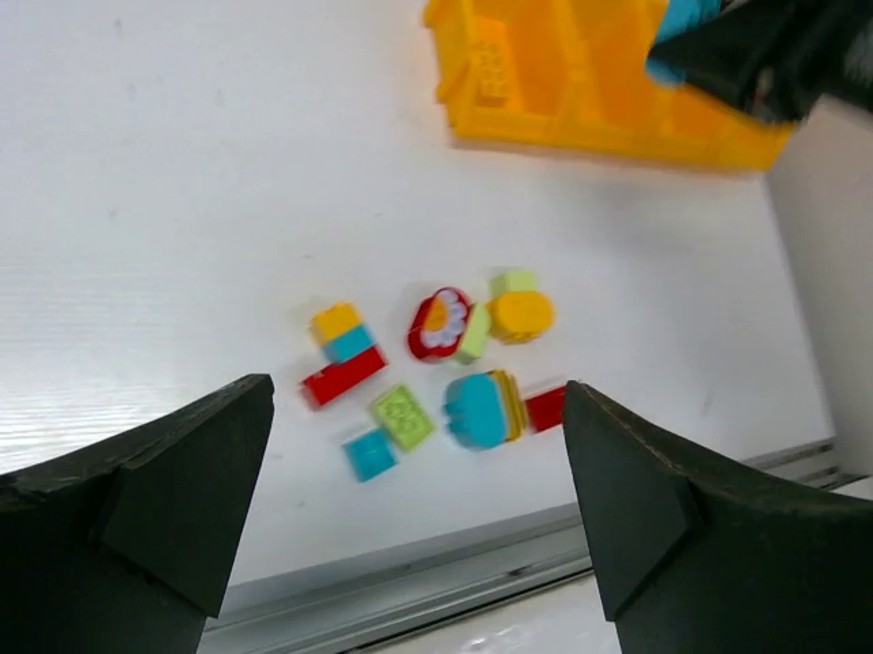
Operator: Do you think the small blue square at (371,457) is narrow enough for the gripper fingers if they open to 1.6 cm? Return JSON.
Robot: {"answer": false}
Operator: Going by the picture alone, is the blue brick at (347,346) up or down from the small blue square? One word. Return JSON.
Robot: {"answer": "up"}
